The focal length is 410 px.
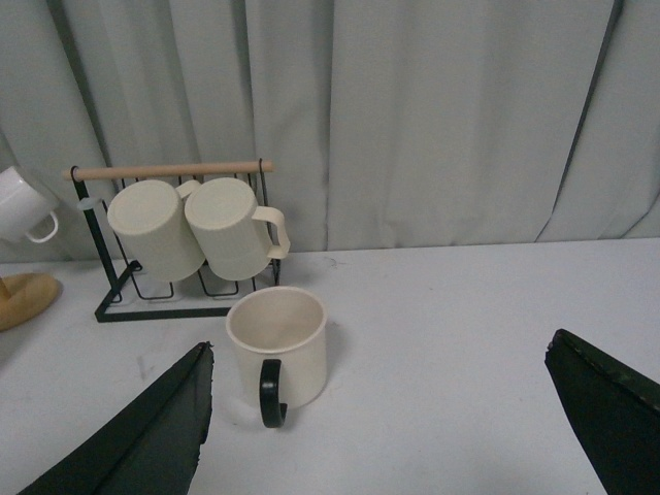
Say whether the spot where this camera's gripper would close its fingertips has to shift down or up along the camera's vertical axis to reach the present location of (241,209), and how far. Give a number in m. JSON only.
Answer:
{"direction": "up", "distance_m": 0.066}

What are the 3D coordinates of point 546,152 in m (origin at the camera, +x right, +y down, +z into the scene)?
(0.285, -0.133, 0.540)

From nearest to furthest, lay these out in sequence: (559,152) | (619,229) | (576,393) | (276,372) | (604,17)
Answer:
(576,393), (276,372), (604,17), (559,152), (619,229)

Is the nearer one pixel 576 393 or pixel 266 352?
pixel 576 393

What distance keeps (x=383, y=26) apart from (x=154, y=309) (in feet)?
1.432

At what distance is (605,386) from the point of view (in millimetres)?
80

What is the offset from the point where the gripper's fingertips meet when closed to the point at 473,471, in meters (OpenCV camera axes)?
(0.111, 0.159, 0.236)

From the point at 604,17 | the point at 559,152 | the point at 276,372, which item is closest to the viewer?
the point at 276,372

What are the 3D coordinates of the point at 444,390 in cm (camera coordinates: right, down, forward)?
(11.4, 13.7, 40.8)

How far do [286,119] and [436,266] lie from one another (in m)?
0.296

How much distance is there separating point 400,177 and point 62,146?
43.7cm

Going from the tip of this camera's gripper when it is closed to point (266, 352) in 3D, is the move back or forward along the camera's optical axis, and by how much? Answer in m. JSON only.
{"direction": "forward", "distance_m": 0.249}

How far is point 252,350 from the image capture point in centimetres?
35.1

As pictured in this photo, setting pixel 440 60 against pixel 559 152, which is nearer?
pixel 440 60

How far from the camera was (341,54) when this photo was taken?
0.462 meters

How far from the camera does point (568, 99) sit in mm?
498

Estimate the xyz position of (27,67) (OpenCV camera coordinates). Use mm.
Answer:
(-341, -208, 458)

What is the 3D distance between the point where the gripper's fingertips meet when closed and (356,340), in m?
0.380

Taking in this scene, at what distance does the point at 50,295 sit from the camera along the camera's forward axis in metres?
0.544

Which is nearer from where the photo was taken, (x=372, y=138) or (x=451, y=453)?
(x=451, y=453)

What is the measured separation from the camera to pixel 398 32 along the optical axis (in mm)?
454

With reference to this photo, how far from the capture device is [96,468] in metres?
0.062

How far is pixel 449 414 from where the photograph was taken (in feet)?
1.260

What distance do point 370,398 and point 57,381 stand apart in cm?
32.9

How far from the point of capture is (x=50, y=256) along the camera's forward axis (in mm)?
630

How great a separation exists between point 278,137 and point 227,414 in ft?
1.074

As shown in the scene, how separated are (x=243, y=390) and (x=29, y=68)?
0.431 meters
